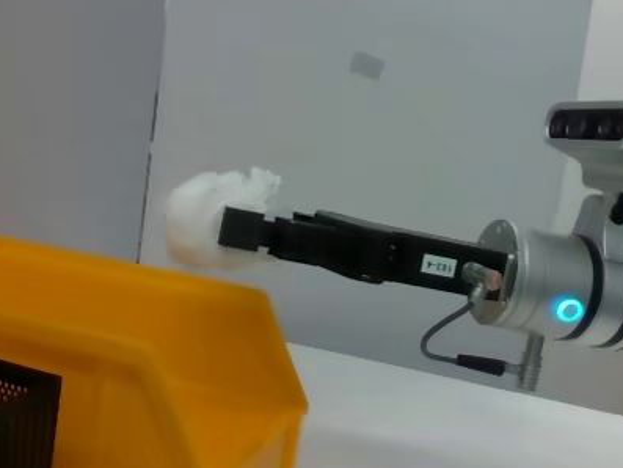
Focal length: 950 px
Along the camera's viewing axis, the spot at column 160, row 409 is 414 millimeters out.
The camera's distance to the spot at column 41, row 96 is greater than its distance to the spot at column 247, row 409 by 192 millimeters.
Of the spot at column 327, row 379 and the spot at column 196, row 365, the one sitting further away is the spot at column 327, row 379.
Of the spot at column 94, row 24 and the spot at column 335, row 51, the more distant from the viewpoint is the spot at column 335, row 51.
